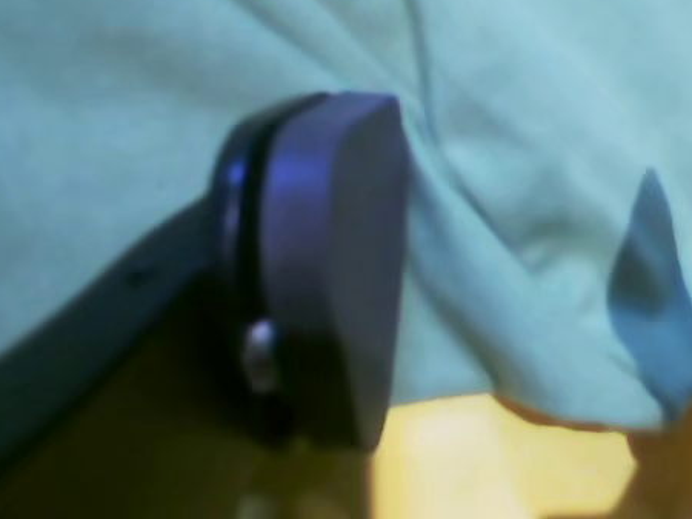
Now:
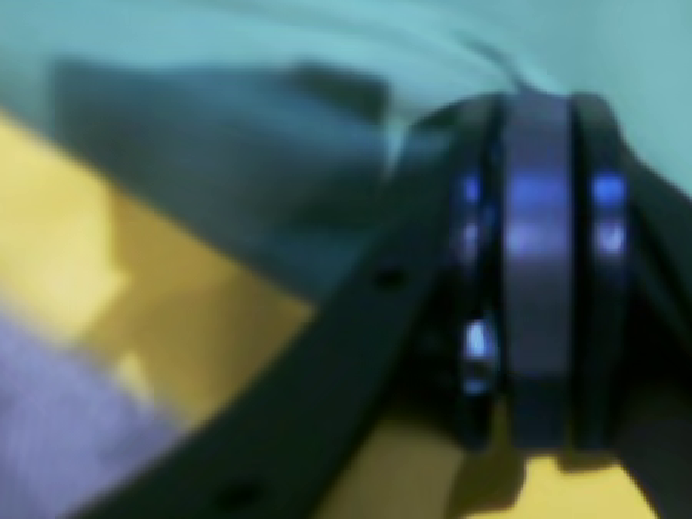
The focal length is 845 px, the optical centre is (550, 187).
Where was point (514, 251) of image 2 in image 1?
moved
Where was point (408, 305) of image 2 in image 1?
on the gripper
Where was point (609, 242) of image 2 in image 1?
on the gripper
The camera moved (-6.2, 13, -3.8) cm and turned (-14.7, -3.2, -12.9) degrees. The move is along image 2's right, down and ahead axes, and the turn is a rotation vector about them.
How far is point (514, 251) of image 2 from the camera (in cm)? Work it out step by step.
Same point in image 1: it moved, so can't triangulate
Depth by eye ≈ 9.1 cm
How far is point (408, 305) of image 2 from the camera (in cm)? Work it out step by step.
Same point in image 1: it moves with the camera, so can't triangulate
Depth by eye ≈ 8.1 cm
